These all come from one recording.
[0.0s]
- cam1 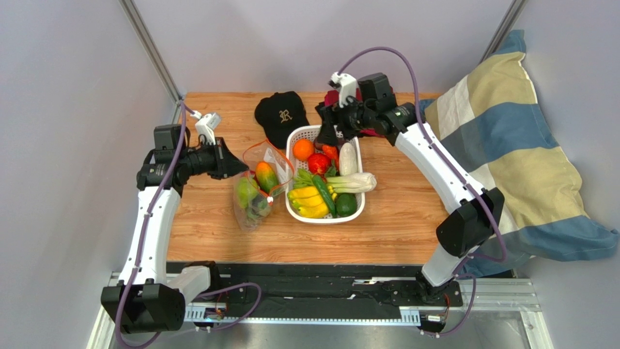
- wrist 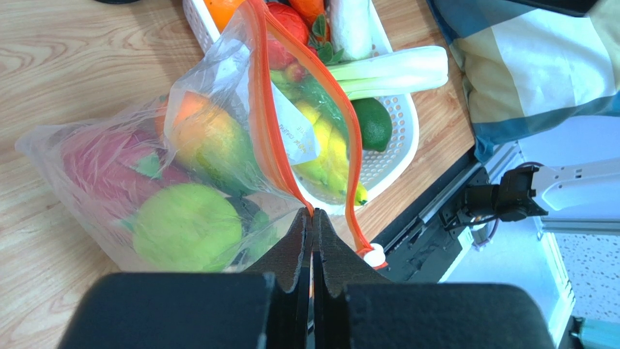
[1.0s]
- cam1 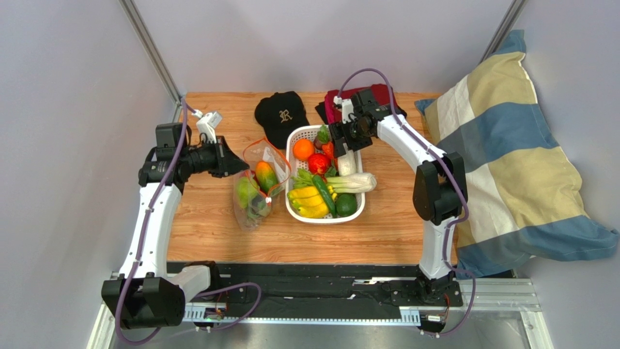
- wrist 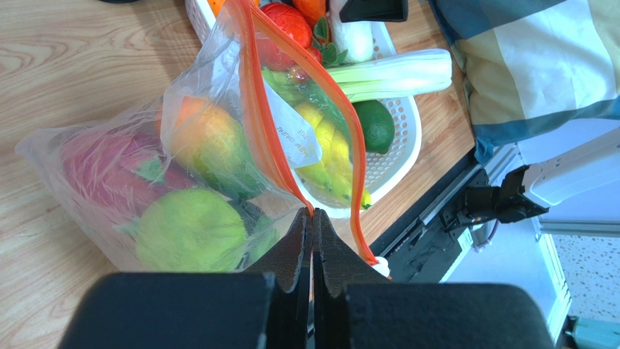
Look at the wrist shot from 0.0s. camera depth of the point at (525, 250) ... 79 cm
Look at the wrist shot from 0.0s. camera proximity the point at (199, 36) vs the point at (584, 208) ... The point at (199, 36)
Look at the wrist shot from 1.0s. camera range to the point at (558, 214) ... 83 cm
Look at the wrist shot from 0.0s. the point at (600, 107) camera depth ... 58 cm
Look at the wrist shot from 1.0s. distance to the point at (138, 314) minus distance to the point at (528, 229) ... -79 cm
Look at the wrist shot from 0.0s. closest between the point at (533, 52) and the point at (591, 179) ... The point at (591, 179)
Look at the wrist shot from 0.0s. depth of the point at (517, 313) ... 3 cm
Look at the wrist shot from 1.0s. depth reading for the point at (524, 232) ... 81 cm
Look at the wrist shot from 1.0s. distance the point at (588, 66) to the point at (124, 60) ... 71 cm
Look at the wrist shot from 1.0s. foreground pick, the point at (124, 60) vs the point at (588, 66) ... The point at (124, 60)
